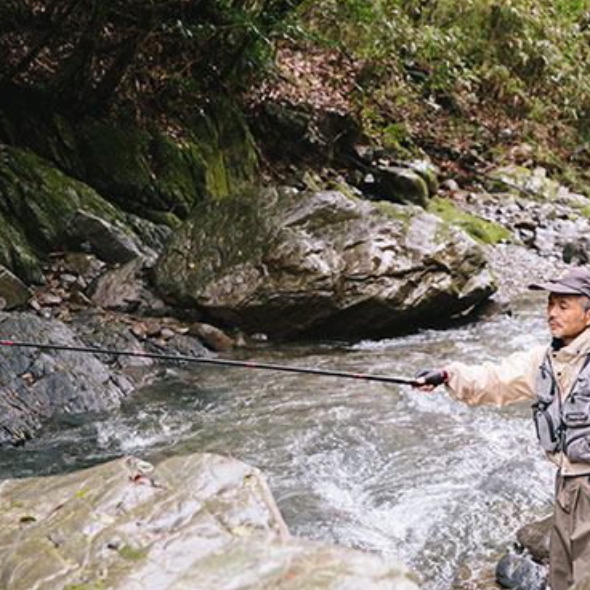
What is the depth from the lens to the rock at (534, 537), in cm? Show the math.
Edge pixels: (545, 517), (545, 564)
Physical span across the view ≈ 26.8 cm
Span in pixels = 564 - 517 = 47 px
Focal length ≈ 730 px
Distance from the camera = focal length · physical span / span in pixels = 730 · 26.8 / 47 = 416.3 cm
